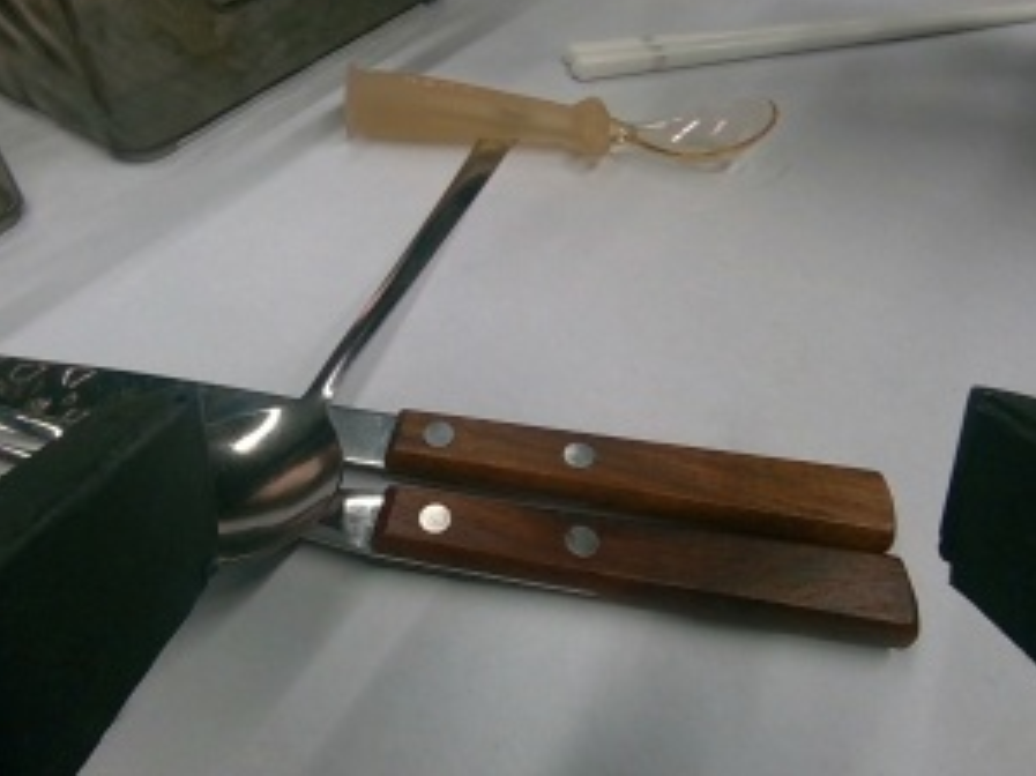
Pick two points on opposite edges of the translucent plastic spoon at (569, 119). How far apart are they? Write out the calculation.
Physical size ≈ 13.7 cm
Edge pixels: (346, 104), (768, 134)
Size in pixels = √((768 − 346)² + (134 − 104)²) = 423 px
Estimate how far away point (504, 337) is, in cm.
18.0
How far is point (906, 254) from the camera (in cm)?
21.6
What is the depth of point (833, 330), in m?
0.193
